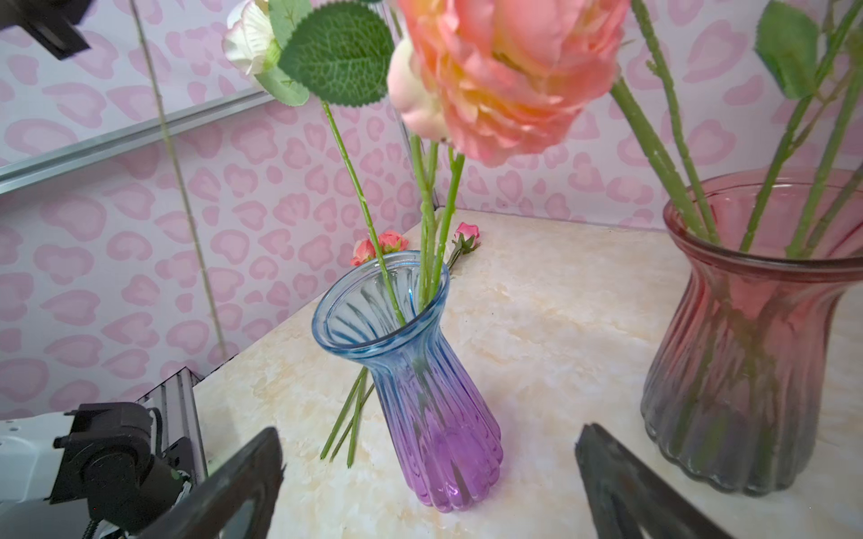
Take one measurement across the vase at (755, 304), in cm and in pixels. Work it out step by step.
Actual size ≈ 20.2 cm
Opposite edges: (734, 491), (768, 202)
Size in pixels = √((768 - 734)² + (491 - 202)²) = 291 px
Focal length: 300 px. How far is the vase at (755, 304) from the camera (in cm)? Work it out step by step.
Distance = focal length · actual size / size in pixels = 300 · 20.2 / 291 = 20.8 cm
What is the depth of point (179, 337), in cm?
62.4
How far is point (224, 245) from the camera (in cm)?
64.3
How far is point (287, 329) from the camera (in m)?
0.635
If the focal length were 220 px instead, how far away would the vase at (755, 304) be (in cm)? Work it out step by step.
Distance = focal length · actual size / size in pixels = 220 · 20.2 / 291 = 15.3 cm
